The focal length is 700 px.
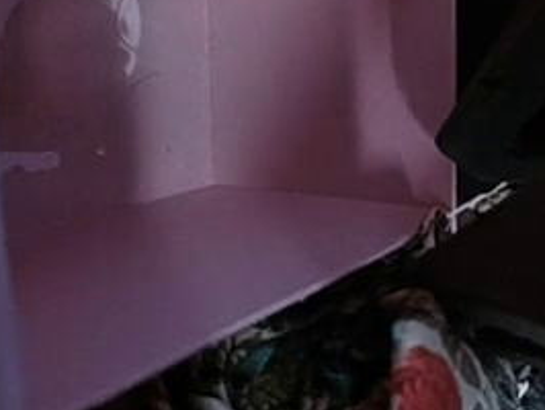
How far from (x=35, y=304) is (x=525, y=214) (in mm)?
65

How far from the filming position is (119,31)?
0.148m

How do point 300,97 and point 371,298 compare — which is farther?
point 300,97

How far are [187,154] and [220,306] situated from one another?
86 millimetres

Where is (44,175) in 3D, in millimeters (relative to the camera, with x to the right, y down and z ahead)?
(-46, -6, 136)

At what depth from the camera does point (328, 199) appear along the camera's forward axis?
0.153 metres

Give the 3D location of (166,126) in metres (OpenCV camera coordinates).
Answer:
(-0.025, -0.019, 0.163)

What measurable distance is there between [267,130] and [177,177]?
0.024 m

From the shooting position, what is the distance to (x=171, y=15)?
0.160m

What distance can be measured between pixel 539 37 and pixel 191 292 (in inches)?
2.60

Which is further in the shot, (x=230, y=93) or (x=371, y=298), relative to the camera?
(x=230, y=93)

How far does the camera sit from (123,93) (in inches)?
5.96

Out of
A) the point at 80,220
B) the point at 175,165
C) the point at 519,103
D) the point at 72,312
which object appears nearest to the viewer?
the point at 72,312

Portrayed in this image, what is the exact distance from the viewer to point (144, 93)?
156 mm

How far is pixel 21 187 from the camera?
0.132 metres

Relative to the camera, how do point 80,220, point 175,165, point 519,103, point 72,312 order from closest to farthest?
point 72,312, point 519,103, point 80,220, point 175,165

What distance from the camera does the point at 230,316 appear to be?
3.27 inches

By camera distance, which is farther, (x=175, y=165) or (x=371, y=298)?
(x=175, y=165)

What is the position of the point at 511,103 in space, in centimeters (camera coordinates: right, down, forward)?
(4.3, -1.9, 11.9)

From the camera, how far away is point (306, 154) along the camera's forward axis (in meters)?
0.159

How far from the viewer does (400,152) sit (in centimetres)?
14.5

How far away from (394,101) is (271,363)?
0.074 metres

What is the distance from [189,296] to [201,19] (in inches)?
3.78
